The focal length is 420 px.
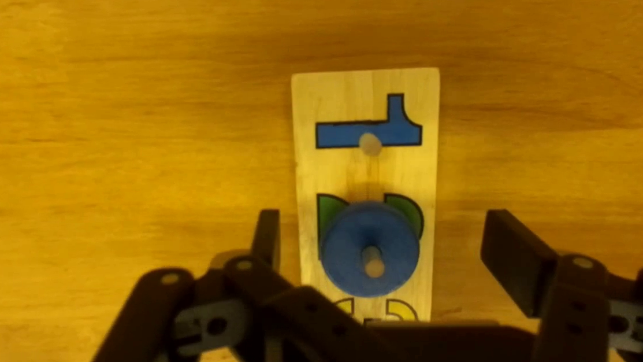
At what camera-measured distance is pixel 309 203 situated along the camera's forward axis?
17.2 cm

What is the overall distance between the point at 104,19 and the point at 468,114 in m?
0.142

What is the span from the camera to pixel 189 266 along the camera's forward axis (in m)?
0.183

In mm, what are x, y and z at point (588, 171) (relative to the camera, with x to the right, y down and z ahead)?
(107, -4, 173)

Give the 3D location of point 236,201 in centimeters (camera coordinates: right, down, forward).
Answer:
(-3.5, 0.9, 17.5)

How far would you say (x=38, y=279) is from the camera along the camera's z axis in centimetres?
18.5

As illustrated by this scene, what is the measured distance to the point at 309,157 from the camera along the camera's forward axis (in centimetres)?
16.8

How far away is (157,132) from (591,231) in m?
0.183

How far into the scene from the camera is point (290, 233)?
0.180 m

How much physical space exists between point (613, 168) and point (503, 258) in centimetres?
6.6

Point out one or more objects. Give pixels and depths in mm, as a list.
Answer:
- abacus [337, 170]: 168 mm

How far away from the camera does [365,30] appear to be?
0.158 metres

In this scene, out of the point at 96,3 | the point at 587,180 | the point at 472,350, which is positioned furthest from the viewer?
the point at 587,180

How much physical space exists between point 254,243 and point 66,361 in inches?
5.31

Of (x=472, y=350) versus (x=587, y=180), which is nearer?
(x=472, y=350)

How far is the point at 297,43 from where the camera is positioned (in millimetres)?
159

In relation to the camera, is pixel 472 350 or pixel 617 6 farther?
pixel 617 6

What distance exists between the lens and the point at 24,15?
15.5cm
